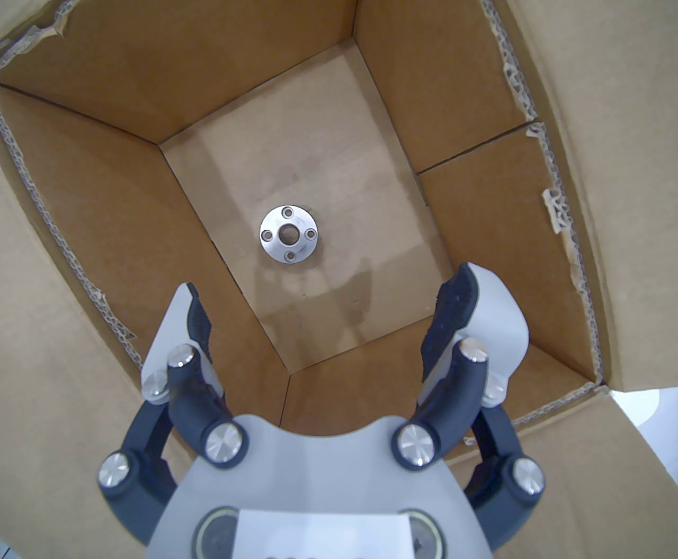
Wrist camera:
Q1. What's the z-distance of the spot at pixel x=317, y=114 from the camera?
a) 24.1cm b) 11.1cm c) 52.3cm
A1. a)

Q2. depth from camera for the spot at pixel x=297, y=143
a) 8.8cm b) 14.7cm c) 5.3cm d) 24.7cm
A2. d)

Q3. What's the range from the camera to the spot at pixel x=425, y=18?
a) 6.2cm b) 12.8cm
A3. b)

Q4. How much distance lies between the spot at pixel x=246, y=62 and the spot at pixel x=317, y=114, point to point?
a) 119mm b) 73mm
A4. b)

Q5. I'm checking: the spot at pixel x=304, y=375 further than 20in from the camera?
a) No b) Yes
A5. a)

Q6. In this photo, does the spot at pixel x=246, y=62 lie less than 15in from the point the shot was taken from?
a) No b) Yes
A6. b)

